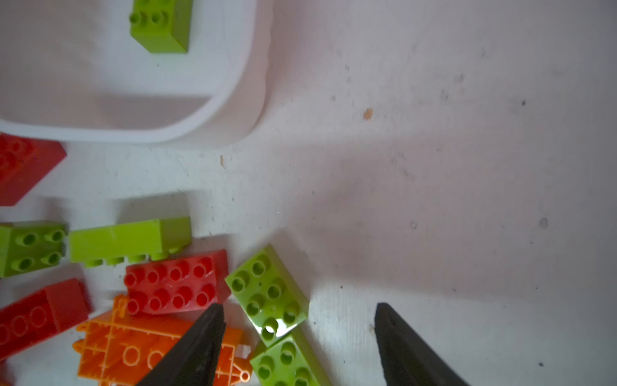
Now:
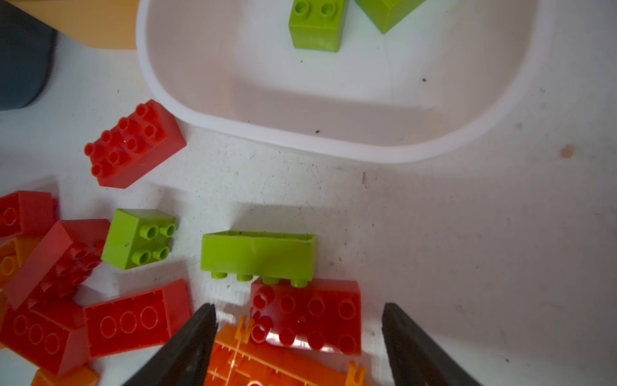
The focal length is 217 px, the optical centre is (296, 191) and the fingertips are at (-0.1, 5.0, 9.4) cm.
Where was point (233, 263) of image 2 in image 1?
[98, 251]
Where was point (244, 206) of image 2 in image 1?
[125, 202]
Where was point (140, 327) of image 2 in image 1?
[31, 327]
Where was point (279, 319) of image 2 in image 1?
[148, 291]
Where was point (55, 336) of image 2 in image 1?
out of view
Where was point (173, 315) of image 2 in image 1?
[61, 311]
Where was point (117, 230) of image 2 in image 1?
out of view
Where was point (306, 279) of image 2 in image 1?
[159, 252]
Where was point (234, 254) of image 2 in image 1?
[98, 243]
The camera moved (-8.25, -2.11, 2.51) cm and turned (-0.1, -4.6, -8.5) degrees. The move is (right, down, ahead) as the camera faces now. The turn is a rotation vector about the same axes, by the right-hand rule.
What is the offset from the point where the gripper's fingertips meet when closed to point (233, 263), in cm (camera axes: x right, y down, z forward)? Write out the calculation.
In image 1: (98, 251)
Lens distortion: small
Without the rotation = (98, 251) rotated by (0.1, 4.6, 8.5) degrees = (122, 220)
Parallax in x = 122 - 233 = -111 px
Pixels from centre = 122 - 296 = -174 px
Depth = (focal length · move right - pixels from centre · move ahead) / parallax = (217 · (-8.25) - (-174) · 2.51) / (-111) = (-1790.25 - (-436.74)) / (-111) = -1353.51 / (-111) = 12.2 cm
Right of the camera ≈ -3.5 cm
Down from the camera ≈ 3.8 cm
Offset = (right, down, depth) - fingertips = (-3.5, 3.8, 12.2) - (-0.1, 5.0, 9.4) = (-3.4, -1.2, 2.8) cm
If I closed now, would that point be between the fingertips? no
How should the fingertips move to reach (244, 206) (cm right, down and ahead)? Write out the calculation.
In image 1: (125, 202)
Lens distortion: small
Without the rotation = (125, 202) rotated by (0.1, 4.6, 8.5) degrees = (152, 178)
Parallax in x = 152 - 244 = -92 px
Pixels from centre = 152 - 296 = -144 px
Depth = (focal length · move right - pixels from centre · move ahead) / parallax = (217 · (-8.25) - (-144) · 2.51) / (-92) = (-1790.25 - (-361.44)) / (-92) = -1428.81 / (-92) = 15.5 cm
Right of the camera = (x - centre x) · depth / focal length = (244 - 296) · 15.5 / 217 = -3.7 cm
Down from the camera = (y - centre y) · depth / focal length = (206 - 191) · 15.5 / 217 = 1.1 cm
Offset = (right, down, depth) - fingertips = (-3.7, 1.1, 15.5) - (-0.1, 5.0, 9.4) = (-3.6, -3.9, 6.1) cm
If I closed now, would that point be between the fingertips? no
